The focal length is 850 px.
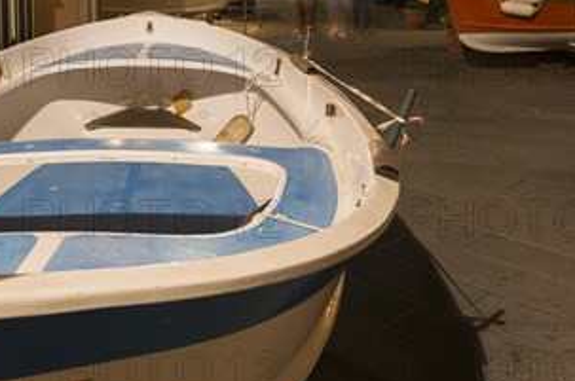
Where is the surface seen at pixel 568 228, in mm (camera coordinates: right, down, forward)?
(1798, 234, 5693)

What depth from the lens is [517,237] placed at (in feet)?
18.0

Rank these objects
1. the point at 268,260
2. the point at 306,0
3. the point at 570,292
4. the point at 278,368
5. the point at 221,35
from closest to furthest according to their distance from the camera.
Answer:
the point at 268,260, the point at 278,368, the point at 570,292, the point at 221,35, the point at 306,0

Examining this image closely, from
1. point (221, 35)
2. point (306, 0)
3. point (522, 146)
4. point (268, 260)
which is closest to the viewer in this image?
point (268, 260)

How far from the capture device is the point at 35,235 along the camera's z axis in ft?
8.20

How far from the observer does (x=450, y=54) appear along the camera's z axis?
44.4 feet

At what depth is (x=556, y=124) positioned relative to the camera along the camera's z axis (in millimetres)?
8738

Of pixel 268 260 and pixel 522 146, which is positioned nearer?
pixel 268 260

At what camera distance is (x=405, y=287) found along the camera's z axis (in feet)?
15.5

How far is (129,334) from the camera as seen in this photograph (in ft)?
6.87

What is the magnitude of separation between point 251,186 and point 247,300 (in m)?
1.32

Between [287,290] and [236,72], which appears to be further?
[236,72]

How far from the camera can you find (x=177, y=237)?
8.34 ft

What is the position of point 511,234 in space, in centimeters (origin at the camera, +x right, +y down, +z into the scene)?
(141, 27, 556)

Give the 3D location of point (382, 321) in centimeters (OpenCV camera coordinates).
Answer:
(46, 64, 432)

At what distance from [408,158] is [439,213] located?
1.43m

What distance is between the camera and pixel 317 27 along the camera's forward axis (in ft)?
52.8

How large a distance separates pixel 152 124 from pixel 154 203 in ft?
5.61

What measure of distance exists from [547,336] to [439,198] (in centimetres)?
205

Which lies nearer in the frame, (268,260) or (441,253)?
(268,260)

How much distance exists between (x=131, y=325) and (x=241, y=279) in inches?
11.4

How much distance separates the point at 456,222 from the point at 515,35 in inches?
281

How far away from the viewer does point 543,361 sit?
4.01 metres
